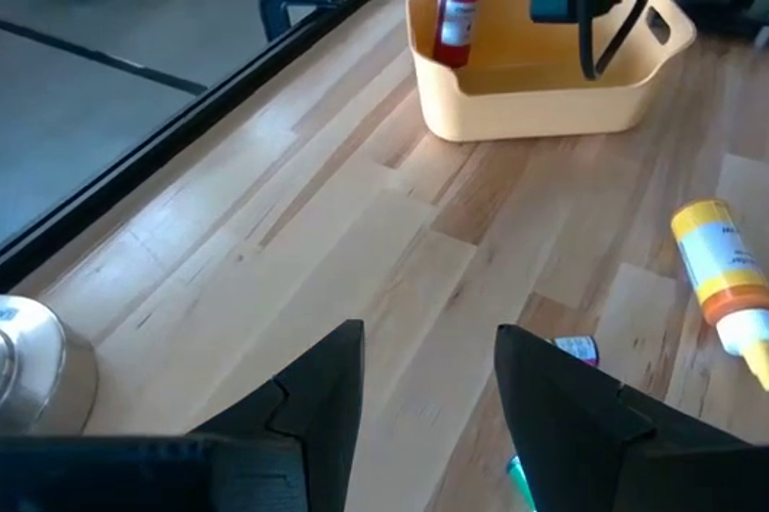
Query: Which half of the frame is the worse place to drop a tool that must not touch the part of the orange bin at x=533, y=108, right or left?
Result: right
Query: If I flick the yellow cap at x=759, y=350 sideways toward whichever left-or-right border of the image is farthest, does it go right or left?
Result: left
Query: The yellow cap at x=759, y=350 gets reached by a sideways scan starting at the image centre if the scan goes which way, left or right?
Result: right
